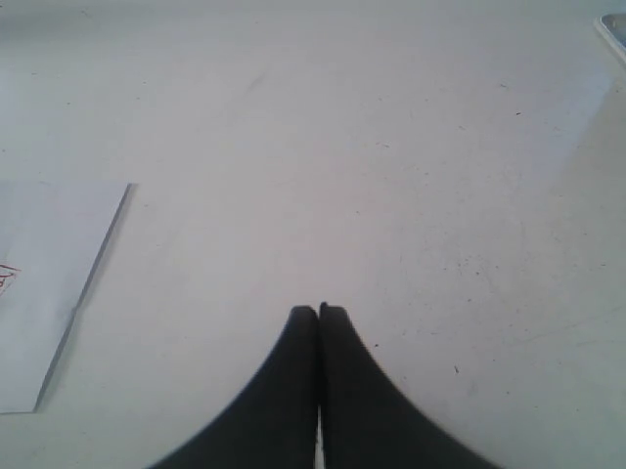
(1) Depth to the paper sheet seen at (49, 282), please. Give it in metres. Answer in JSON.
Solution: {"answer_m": 0.260}
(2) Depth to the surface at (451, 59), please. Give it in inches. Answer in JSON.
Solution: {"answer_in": 17.3}
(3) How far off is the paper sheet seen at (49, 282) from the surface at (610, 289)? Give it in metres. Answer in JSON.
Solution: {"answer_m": 0.302}
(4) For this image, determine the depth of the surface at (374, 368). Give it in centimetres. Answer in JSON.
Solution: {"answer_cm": 8.7}
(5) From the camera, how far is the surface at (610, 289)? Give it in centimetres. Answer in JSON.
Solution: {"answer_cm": 26.3}
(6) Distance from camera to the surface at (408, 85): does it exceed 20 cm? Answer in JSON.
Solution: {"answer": true}
